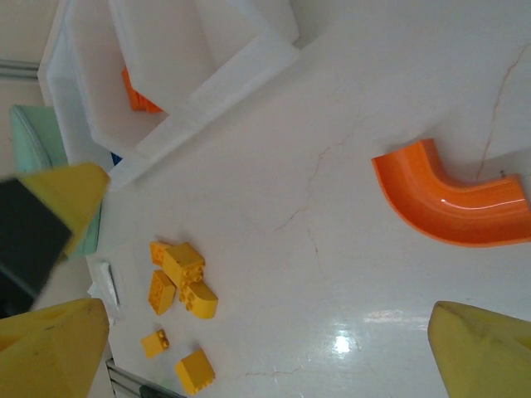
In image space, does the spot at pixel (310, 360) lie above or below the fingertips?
below
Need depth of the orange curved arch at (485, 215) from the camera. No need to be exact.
approximately 17 centimetres
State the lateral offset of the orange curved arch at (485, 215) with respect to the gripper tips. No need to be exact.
right by 11 centimetres
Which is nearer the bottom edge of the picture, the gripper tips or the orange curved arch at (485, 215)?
the gripper tips
